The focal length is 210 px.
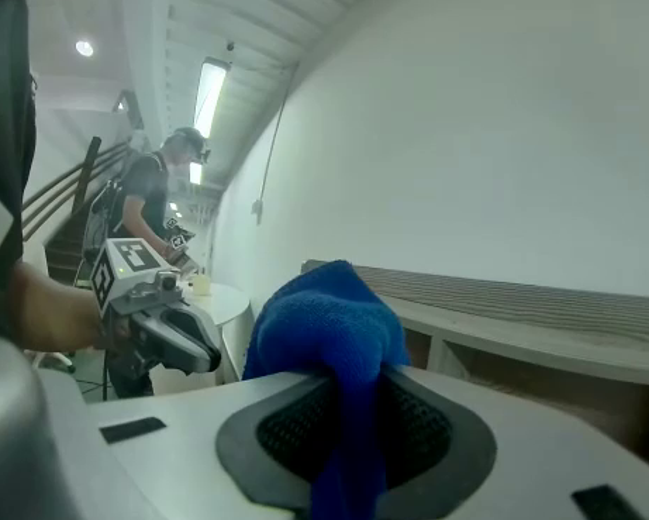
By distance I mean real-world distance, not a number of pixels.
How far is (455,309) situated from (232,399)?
315mm

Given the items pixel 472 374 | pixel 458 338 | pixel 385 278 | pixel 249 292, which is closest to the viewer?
pixel 458 338

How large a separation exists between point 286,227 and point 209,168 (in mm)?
3582

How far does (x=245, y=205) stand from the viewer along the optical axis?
169.8cm

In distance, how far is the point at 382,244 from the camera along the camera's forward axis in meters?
0.456

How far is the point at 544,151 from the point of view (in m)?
0.188

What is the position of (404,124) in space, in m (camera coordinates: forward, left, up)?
(0.435, -0.181, 0.329)

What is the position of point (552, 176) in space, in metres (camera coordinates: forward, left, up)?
(0.180, -0.308, 0.120)

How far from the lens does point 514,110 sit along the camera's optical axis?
0.221 meters

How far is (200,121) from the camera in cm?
187.9

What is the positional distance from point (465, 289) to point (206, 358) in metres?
0.343

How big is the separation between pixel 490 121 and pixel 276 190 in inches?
40.83

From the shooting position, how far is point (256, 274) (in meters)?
1.222

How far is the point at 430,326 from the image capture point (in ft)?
0.650

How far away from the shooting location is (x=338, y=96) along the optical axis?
0.747 meters

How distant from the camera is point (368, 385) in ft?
0.290

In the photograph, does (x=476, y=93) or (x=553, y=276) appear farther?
(x=476, y=93)

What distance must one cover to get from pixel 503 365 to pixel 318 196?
693 mm

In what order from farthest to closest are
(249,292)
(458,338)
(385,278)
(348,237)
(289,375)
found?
(249,292) → (348,237) → (385,278) → (458,338) → (289,375)

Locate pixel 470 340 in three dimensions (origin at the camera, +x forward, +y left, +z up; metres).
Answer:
(0.158, -0.132, -0.075)

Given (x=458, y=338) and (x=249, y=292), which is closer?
(x=458, y=338)

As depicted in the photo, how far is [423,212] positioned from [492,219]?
0.134 m

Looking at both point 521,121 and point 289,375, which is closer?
point 289,375
